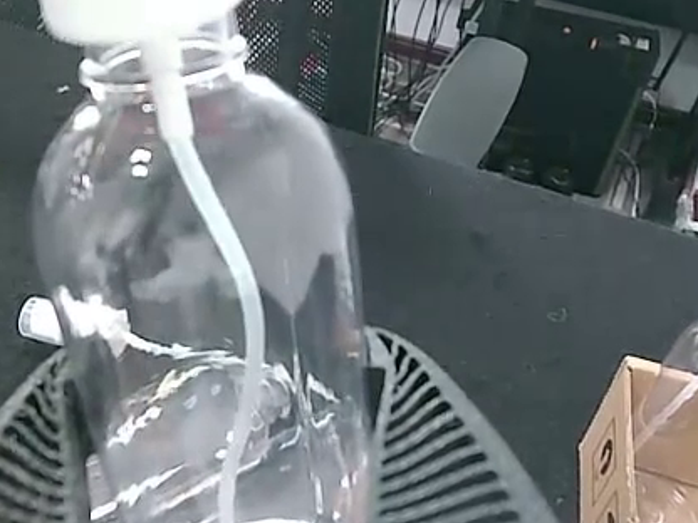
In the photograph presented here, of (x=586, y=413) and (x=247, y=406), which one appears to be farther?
(x=586, y=413)

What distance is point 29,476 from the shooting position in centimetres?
12.0

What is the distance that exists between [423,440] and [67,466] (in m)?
0.060

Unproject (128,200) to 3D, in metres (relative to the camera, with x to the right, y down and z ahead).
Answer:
(-0.034, -0.009, 0.114)

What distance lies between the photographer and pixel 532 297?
0.379 m

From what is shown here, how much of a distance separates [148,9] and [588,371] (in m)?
0.296

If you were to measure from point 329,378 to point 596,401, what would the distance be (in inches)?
9.12

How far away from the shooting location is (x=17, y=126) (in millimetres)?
403

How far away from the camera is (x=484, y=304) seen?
1.213ft

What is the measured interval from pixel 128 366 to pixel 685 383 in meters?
0.219

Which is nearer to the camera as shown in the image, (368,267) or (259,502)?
(259,502)

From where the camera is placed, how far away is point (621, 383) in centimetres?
29.1

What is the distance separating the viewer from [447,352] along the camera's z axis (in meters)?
0.342

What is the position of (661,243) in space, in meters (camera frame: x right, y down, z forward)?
(0.165, -0.010, 0.427)

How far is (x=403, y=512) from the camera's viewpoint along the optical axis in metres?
0.118

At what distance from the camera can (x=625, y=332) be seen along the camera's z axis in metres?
0.371

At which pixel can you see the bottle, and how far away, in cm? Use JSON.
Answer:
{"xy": [195, 255], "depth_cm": 11.8}
